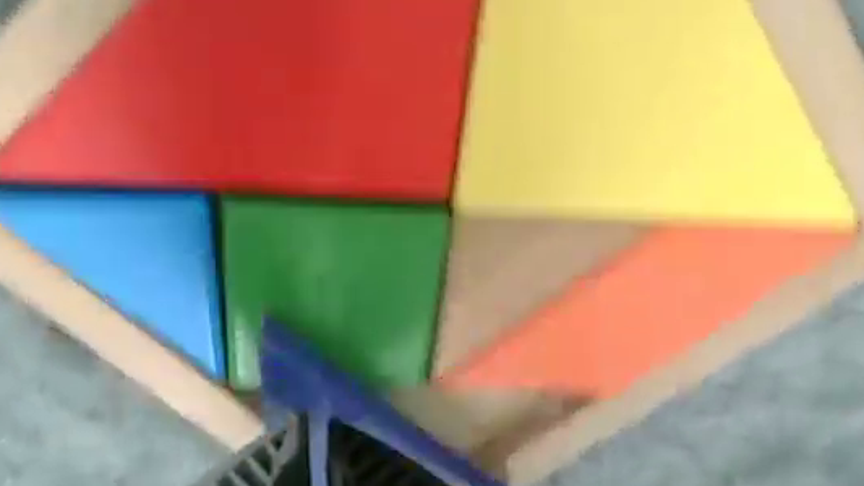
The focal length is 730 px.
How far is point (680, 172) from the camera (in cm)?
11.2
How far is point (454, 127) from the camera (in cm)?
10.7
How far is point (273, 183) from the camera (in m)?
0.112
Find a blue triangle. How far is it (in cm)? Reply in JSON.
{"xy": [140, 248], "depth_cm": 11.7}
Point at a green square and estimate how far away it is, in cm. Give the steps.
Location: (349, 272)
Opposite edges: (227, 293), (440, 293)
Span in pixels = 440 − 227 = 213 px
True span ≈ 3.5 cm
Distance from the camera = focal length × true span / span in pixels = 730 × 3.5 / 213 = 12.0 cm
